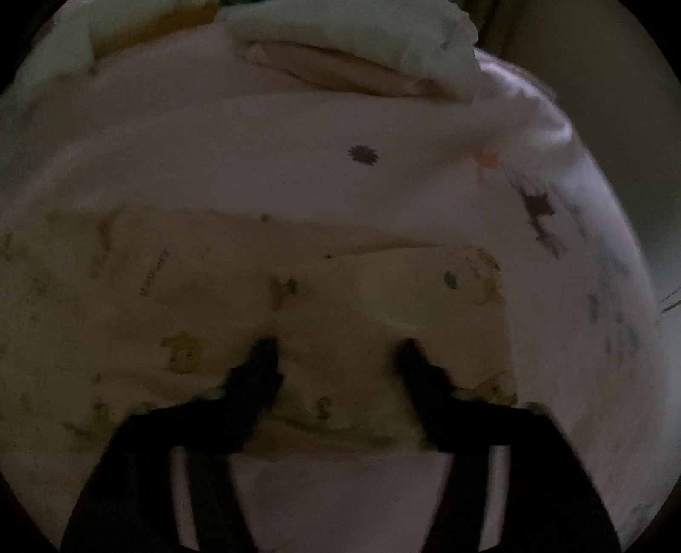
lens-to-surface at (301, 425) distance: 92 millimeters
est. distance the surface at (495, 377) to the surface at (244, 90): 288 millimeters
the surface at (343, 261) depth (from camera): 127 millimeters
